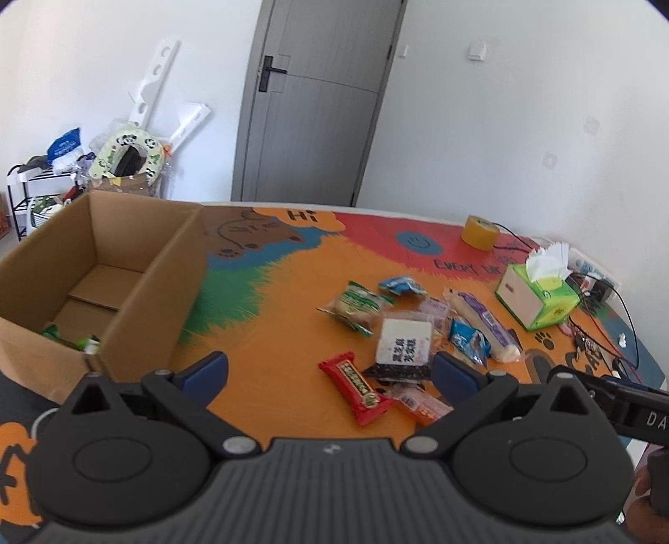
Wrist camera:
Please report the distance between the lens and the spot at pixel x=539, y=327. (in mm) Looks like 397mm.
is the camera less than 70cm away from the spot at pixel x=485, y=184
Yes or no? No
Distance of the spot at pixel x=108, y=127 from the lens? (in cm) Estimated at 114.6cm.
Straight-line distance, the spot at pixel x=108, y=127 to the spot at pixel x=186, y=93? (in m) My estimate is 0.490m.
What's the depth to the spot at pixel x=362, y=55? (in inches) The depth is 60.8in.
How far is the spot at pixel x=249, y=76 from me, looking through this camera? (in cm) The depth is 145.8cm.
